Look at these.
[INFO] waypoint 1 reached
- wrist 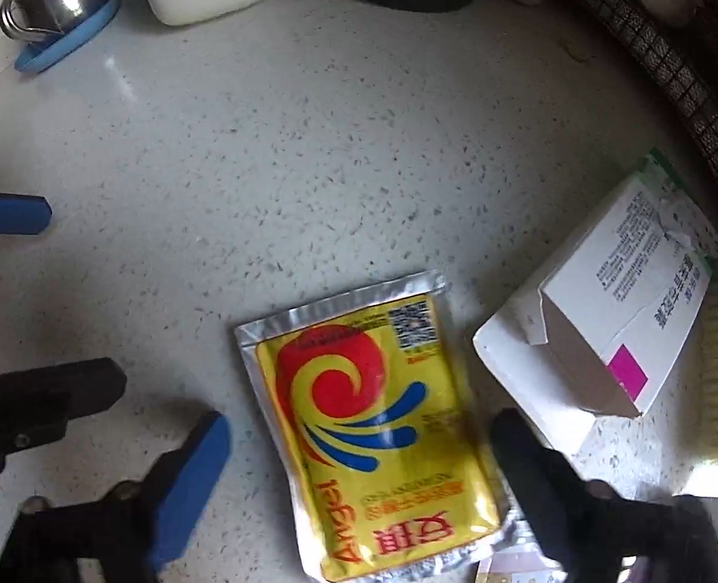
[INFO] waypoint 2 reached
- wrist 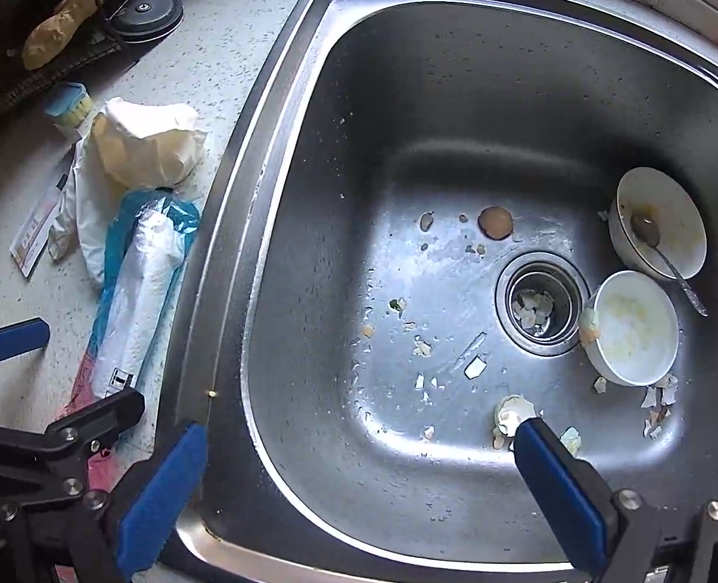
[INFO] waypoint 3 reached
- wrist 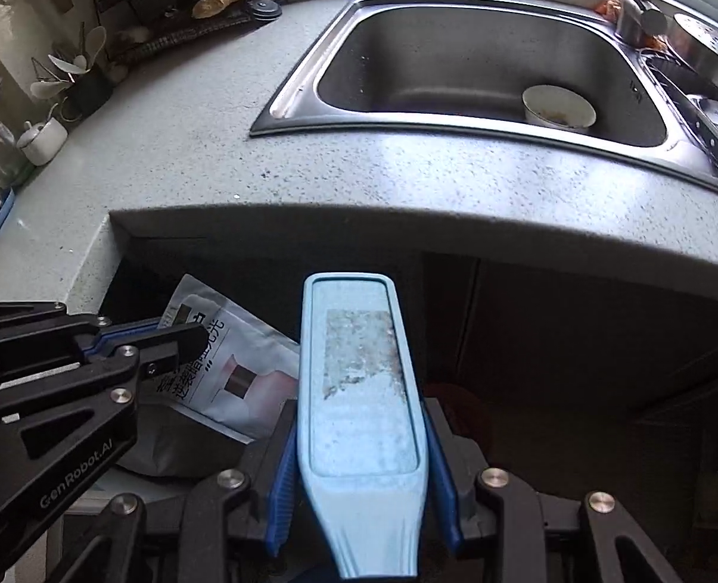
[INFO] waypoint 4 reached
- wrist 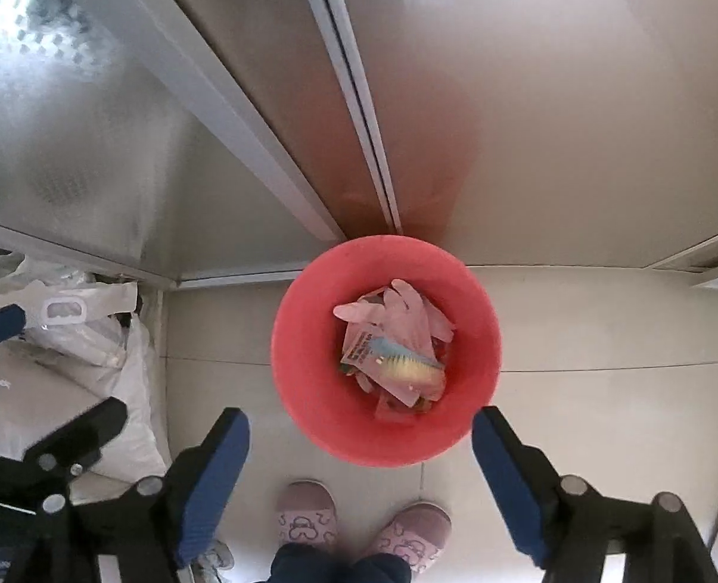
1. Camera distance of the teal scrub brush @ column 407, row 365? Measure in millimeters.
Approximately 424 millimeters.
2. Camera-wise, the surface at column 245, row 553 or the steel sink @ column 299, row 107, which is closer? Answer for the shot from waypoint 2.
Should be the surface at column 245, row 553.
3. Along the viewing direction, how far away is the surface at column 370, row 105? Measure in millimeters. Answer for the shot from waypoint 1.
Maybe 120 millimeters.
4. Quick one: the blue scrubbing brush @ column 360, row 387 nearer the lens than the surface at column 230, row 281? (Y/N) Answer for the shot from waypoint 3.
Y
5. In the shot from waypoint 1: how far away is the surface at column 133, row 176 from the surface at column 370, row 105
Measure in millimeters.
Around 92 millimeters.
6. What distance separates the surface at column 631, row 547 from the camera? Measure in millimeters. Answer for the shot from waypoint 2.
43 millimeters.
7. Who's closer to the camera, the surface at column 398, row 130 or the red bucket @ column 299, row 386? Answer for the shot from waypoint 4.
The surface at column 398, row 130 is nearer.
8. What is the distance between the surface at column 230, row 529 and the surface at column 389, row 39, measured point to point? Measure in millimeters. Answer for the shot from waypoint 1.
I'd say 191 millimeters.
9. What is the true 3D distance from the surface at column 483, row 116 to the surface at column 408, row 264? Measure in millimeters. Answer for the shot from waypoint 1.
Estimated: 69 millimeters.
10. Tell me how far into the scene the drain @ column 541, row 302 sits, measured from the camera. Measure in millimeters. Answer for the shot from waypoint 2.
320 millimeters or so.
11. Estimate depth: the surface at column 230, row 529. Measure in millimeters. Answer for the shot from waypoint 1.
It's 80 millimeters away.
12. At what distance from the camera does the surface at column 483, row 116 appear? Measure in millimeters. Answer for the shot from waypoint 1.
The surface at column 483, row 116 sits about 119 millimeters away.
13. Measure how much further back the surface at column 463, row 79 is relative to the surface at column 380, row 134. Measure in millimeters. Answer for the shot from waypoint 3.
It's 257 millimeters farther away.
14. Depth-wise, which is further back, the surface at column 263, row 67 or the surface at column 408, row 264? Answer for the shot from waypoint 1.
That's the surface at column 263, row 67.
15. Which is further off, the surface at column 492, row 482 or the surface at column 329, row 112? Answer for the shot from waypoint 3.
That's the surface at column 329, row 112.
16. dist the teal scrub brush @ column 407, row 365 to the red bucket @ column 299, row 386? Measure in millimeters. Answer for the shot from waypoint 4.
Best guess: 143 millimeters.
